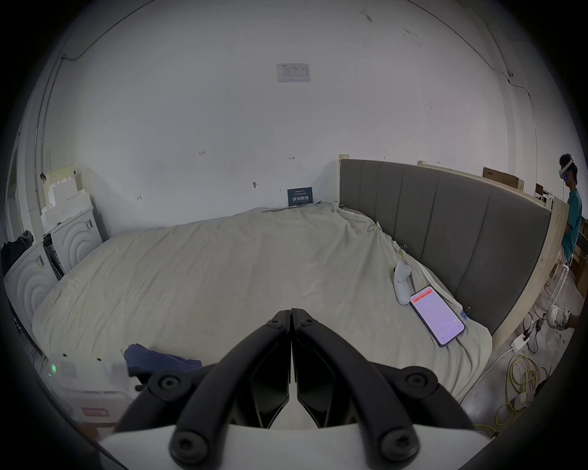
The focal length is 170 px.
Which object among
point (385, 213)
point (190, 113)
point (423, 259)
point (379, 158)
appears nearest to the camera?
point (423, 259)

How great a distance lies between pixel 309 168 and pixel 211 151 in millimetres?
695

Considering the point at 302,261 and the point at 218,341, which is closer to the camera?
the point at 218,341

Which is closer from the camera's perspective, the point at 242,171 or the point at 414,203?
the point at 414,203

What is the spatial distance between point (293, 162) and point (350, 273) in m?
0.91

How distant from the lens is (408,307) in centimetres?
34.9

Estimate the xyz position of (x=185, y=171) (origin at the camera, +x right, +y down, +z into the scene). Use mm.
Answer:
(-769, -455, 1026)

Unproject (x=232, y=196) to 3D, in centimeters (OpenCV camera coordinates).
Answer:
(-43.4, -27.4, 116.3)

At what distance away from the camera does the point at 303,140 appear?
3.524 ft

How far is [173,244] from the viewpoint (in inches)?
30.32

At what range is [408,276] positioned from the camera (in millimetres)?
423

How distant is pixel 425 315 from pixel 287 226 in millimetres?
662

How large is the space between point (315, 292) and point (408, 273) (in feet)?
0.87

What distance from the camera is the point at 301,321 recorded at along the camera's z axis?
0.09 metres

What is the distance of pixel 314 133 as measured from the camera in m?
1.06

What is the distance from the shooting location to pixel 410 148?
1.17m

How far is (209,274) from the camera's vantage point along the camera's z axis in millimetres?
539

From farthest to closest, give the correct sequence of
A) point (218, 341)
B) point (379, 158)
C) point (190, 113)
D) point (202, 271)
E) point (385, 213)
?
point (379, 158)
point (190, 113)
point (385, 213)
point (202, 271)
point (218, 341)

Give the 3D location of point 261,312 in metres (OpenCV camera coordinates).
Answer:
(-0.080, 0.189, 0.398)

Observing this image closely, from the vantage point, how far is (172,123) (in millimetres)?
859

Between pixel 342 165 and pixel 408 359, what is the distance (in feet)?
3.53

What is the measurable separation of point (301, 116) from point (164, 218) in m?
1.27

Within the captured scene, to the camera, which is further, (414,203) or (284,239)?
(284,239)
